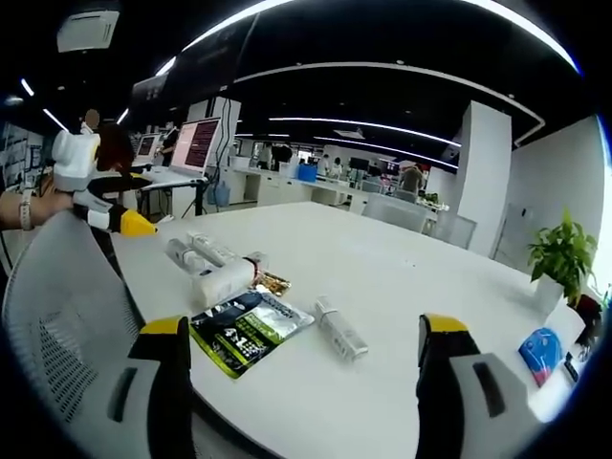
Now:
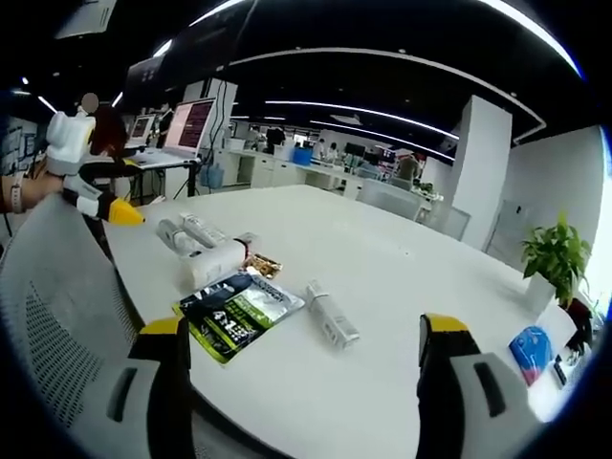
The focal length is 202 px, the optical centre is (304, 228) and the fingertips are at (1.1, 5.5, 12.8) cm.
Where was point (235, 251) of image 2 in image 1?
[245, 269]
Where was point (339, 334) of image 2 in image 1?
[349, 347]
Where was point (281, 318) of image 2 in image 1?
[291, 334]
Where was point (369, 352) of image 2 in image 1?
[378, 364]
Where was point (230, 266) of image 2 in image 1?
[240, 284]
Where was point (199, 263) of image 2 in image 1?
[209, 282]
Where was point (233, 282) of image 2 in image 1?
[244, 300]
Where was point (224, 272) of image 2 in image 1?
[234, 290]
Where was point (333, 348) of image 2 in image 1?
[342, 362]
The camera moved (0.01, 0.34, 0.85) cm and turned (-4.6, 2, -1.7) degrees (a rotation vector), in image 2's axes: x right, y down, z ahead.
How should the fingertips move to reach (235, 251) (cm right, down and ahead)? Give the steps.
Match in image 1: (245, 269)
Lens distortion: small
Without the rotation = (245, 269) rotated by (4.6, -2, 1.7) degrees = (237, 251)
Parallax in x = 237 − 235 = 2 px, too small to triangulate
Depth by eye ≈ 32.6 cm
Right of the camera ≈ -11.6 cm
Down from the camera ≈ 3.8 cm
From the fingertips = (right, down, depth) − fingertips = (-11.6, 3.8, 32.6) − (1.1, 5.5, 12.8) = (-12.7, -1.7, 19.8) cm
Is that point where the fingertips would close? no
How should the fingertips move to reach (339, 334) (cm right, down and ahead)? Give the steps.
Match in image 1: (349, 347)
Lens distortion: too large to triangulate
Depth by eye ≈ 21.5 cm
Right of the camera ≈ 4.2 cm
Down from the camera ≈ 12.6 cm
From the fingertips = (right, down, depth) − fingertips = (4.2, 12.6, 21.5) − (1.1, 5.5, 12.8) = (3.1, 7.1, 8.7) cm
Is that point where the fingertips would close? no
